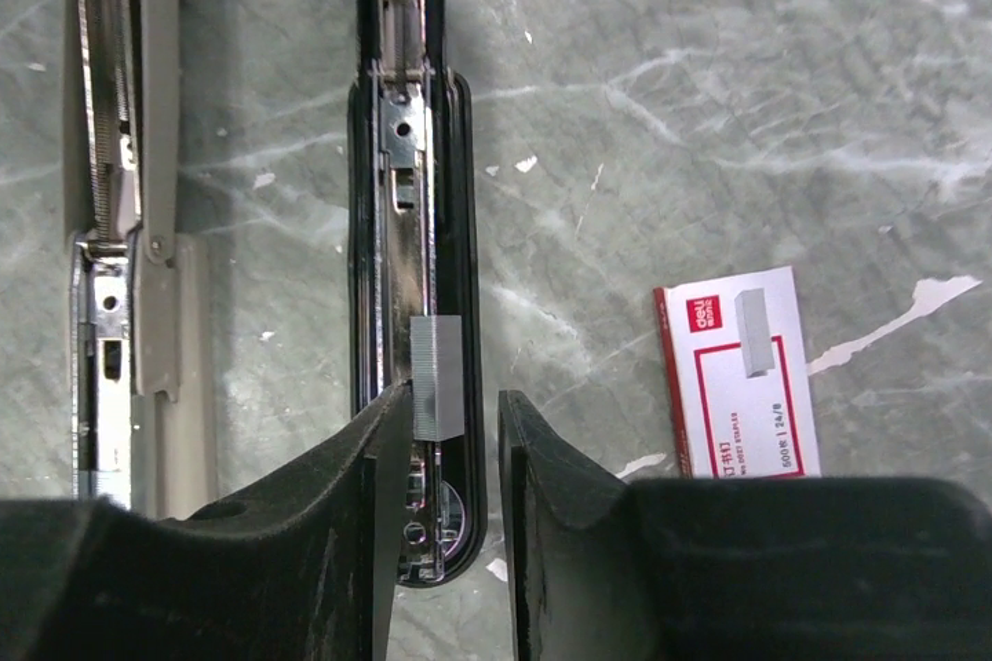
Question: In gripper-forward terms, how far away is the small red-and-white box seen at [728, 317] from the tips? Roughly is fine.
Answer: Roughly 0.03 metres

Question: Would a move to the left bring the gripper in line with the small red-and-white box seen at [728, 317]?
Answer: No

